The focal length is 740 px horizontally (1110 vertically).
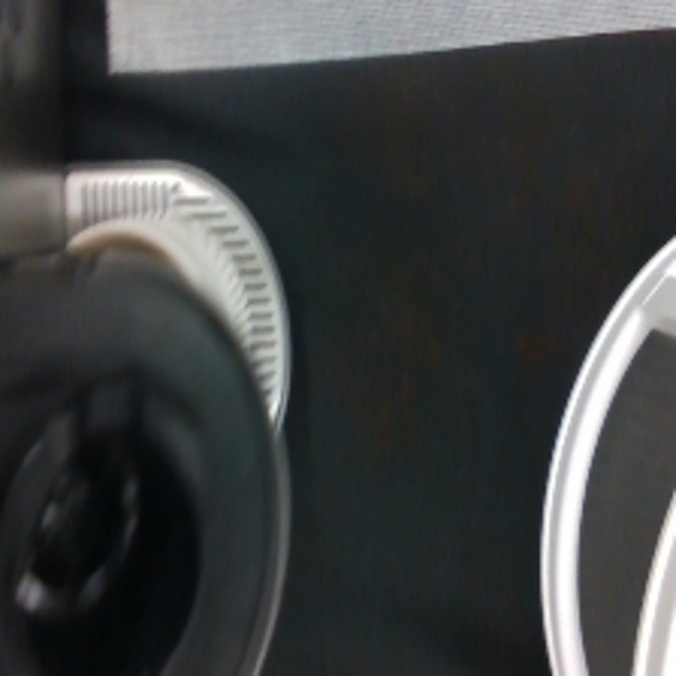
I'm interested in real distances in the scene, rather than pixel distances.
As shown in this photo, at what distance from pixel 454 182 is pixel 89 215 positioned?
0.714ft

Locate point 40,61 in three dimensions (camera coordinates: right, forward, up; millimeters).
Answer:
(-164, 400, 99)

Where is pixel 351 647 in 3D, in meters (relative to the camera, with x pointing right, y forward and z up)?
(0.002, 0.477, -0.132)

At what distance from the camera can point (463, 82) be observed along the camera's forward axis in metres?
0.45

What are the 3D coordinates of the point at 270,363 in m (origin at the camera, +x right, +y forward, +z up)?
(-0.047, 0.439, -0.010)

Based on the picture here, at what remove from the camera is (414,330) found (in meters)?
0.46

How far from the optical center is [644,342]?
0.45 meters

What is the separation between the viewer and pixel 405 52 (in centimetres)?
45.3

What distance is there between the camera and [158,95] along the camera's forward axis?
17.72 inches

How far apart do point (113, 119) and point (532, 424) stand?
0.940 feet

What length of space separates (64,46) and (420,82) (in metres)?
0.21

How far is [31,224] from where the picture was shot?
38.5 centimetres

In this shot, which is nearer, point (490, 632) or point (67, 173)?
point (67, 173)

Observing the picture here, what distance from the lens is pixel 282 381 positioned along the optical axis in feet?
1.44

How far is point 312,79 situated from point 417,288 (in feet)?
0.35

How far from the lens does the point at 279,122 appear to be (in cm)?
45.3

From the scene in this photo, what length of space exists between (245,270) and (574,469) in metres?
0.21

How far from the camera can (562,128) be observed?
45.6 cm

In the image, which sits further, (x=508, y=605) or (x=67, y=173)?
(x=508, y=605)

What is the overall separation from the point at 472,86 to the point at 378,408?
0.14 metres
